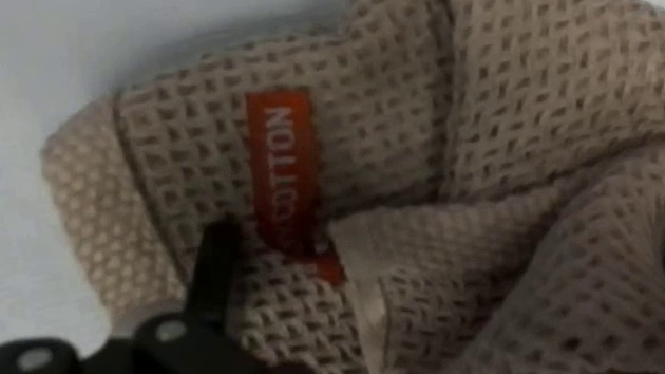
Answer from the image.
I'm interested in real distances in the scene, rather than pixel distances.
line length the spot at (74, 306) to the spot at (170, 132)	2.4 inches.
range to the spot at (402, 106)	5.9 inches.
the spot at (74, 306) depth	7.2 inches.
the spot at (2, 109) ↔ the spot at (34, 218) distance	1.0 inches.
which nearer the spot at (170, 132) or the spot at (34, 218)	The spot at (170, 132).
the spot at (2, 109) z distance from camera	6.6 inches.
distance camera to the spot at (44, 318)	7.2 inches.
